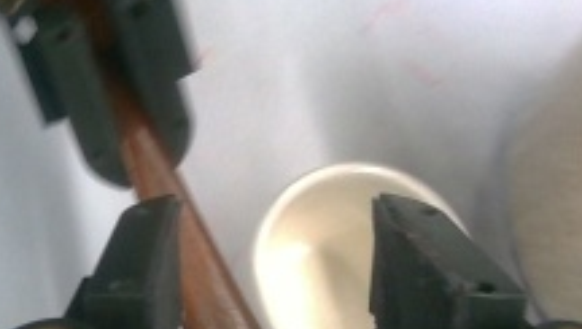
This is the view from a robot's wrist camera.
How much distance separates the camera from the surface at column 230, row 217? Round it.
approx. 23 cm

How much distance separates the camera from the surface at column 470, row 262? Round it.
approx. 8 cm

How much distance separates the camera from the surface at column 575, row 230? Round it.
approx. 20 cm

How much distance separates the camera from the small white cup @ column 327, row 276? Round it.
approx. 22 cm

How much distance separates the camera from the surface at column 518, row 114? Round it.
approx. 29 cm

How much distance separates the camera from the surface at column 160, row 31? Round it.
approx. 14 cm

